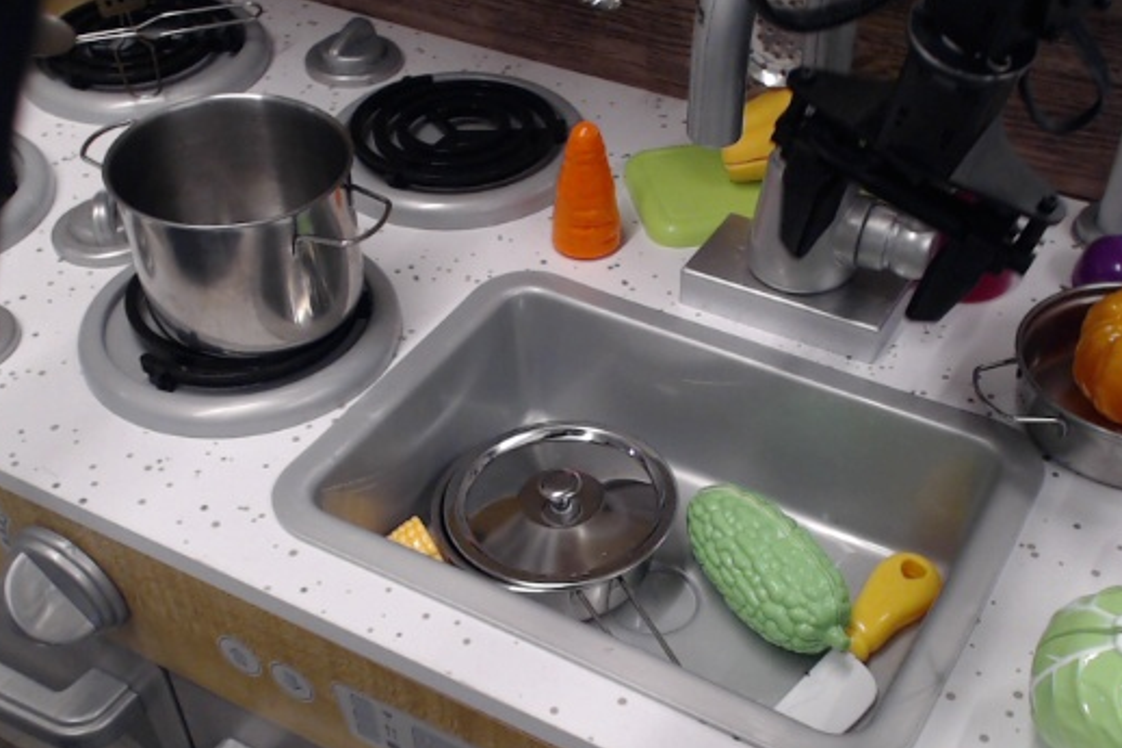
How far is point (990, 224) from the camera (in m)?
0.443
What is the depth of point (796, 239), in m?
0.487
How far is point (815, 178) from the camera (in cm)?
45.9
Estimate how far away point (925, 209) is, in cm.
45.4
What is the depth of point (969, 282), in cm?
45.4
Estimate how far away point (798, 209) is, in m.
0.474
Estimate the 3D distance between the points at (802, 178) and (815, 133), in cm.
1.6
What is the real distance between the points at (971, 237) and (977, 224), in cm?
0.5
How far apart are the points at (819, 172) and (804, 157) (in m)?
0.007
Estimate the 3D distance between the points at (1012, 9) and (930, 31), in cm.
2.9
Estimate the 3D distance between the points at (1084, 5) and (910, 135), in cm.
6.3
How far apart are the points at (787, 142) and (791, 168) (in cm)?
1.2
